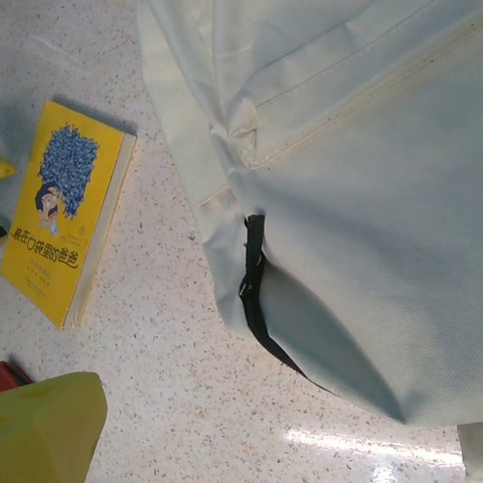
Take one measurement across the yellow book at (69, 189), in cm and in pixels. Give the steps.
Real size ≈ 21.0 cm
Endpoints: (35, 304), (90, 119)
Apparent size = sqrt((90 - 35)^2 + (304 - 119)^2) = 193 px
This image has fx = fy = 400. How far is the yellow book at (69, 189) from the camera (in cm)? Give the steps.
Distance from the camera = focal length * real size / apparent size = 400 * 21.0 / 193 = 43.5 cm
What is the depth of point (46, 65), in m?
0.45
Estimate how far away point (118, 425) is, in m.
0.38
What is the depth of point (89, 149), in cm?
39.4
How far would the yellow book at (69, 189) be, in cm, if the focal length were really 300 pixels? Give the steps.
Distance from the camera = focal length * real size / apparent size = 300 * 21.0 / 193 = 32.6 cm
